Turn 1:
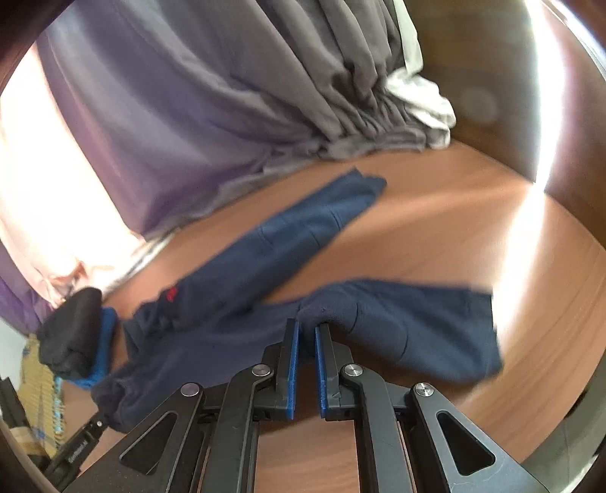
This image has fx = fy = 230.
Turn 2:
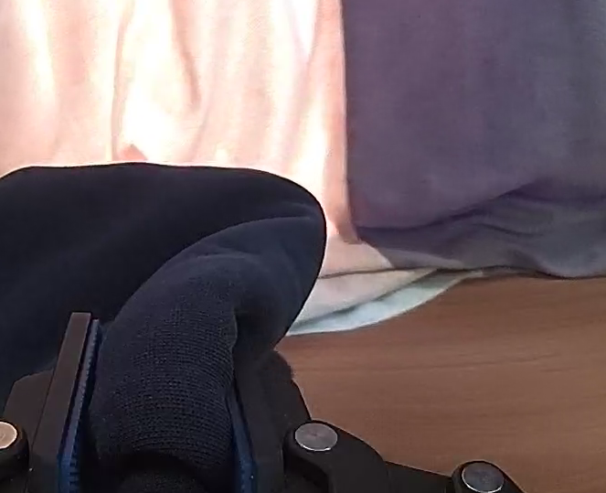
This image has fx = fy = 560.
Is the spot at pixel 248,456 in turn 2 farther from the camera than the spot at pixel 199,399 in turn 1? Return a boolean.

true

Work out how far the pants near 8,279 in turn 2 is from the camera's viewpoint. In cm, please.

about 14.0 cm

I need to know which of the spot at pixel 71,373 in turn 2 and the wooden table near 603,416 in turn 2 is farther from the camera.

the wooden table near 603,416 in turn 2

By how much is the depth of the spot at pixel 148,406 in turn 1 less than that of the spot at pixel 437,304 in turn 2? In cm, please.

29.2 cm

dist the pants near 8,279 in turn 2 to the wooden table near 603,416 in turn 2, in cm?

about 38.6 cm

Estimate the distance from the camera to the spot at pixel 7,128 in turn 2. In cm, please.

about 34.5 cm

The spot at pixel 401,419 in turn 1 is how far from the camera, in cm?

about 6.1 cm

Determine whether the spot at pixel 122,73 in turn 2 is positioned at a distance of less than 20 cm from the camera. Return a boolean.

false

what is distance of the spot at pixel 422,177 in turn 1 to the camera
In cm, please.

about 35.0 cm

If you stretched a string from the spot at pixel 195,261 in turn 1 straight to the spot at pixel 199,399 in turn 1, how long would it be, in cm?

about 37.8 cm

